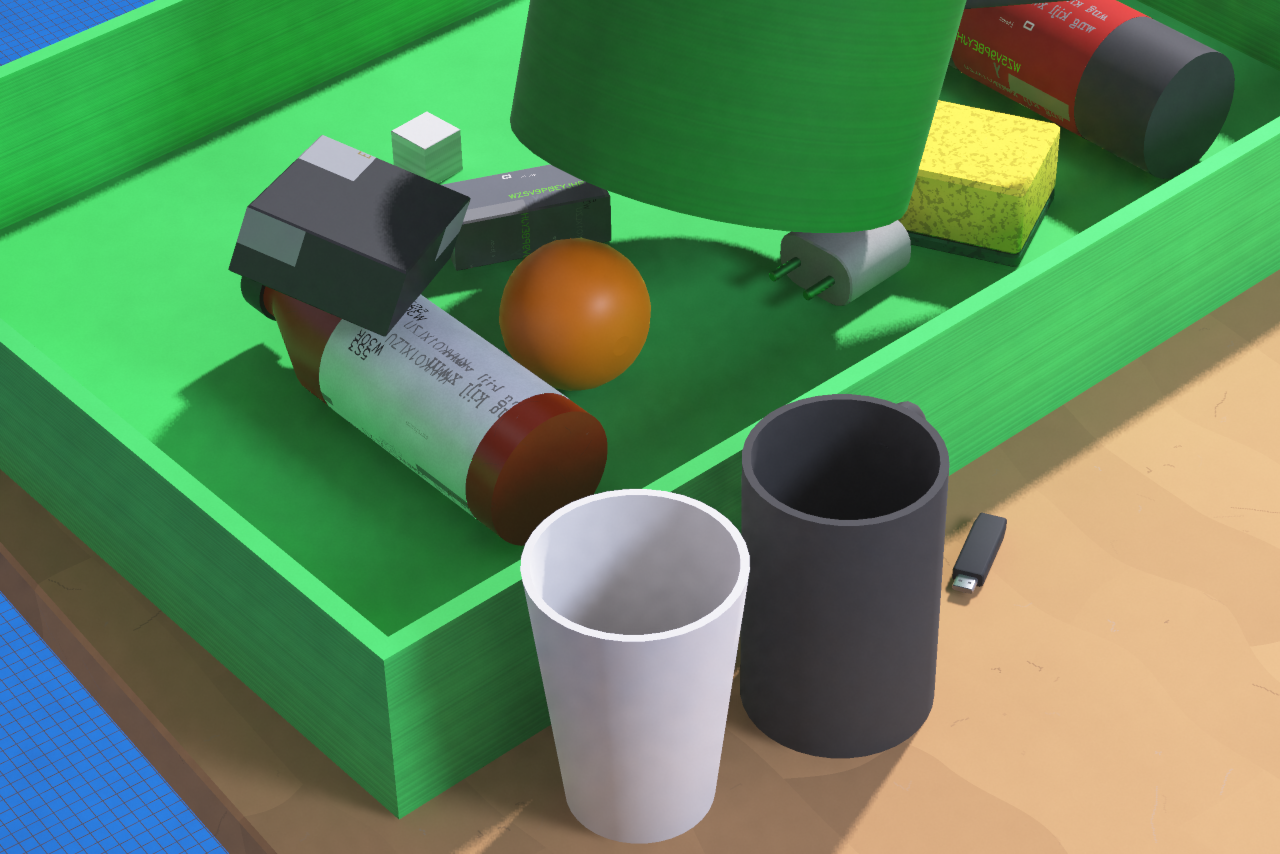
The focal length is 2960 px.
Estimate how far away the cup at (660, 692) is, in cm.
101.8
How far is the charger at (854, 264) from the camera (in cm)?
126.0
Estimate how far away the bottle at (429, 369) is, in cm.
113.5
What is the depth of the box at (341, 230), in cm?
120.5
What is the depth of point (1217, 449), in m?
1.161
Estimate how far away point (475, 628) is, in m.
0.991
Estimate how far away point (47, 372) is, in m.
1.089
